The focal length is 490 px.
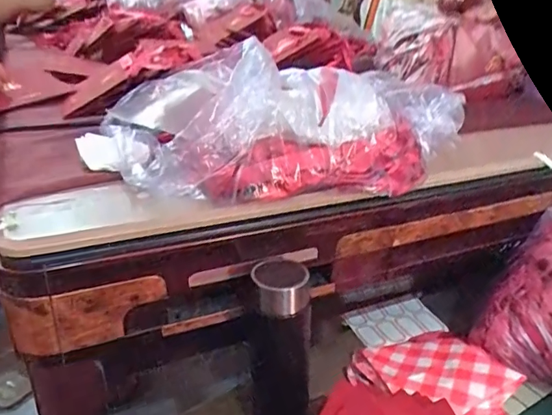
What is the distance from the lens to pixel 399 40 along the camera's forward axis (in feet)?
2.962

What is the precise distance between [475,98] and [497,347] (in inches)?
16.26

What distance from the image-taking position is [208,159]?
0.454 meters

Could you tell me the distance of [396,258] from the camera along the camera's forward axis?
60.2 centimetres

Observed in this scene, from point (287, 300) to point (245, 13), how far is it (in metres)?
0.813

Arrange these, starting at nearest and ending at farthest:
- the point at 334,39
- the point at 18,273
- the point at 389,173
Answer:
the point at 18,273, the point at 389,173, the point at 334,39

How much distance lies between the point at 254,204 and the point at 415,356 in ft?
1.035

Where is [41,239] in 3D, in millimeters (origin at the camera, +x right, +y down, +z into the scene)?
(-200, 27, 420)

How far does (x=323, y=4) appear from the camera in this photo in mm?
1280

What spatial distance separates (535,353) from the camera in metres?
0.599

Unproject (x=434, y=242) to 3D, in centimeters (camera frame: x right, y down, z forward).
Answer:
(20.0, 4.4, 62.0)

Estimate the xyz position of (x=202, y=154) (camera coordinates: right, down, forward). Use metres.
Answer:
(-0.068, -0.049, 0.455)

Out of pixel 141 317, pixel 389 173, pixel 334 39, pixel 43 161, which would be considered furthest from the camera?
pixel 334 39

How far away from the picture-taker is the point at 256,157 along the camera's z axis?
487 millimetres

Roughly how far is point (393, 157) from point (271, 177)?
0.139 metres

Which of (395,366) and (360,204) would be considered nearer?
(360,204)

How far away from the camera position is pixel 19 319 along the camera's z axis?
17.41 inches

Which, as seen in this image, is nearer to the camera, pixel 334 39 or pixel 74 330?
pixel 74 330

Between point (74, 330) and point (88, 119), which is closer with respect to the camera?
point (74, 330)

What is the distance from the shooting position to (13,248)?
0.421m

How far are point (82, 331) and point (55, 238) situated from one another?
96mm

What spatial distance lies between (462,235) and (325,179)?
245 mm

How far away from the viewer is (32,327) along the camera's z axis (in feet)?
1.461
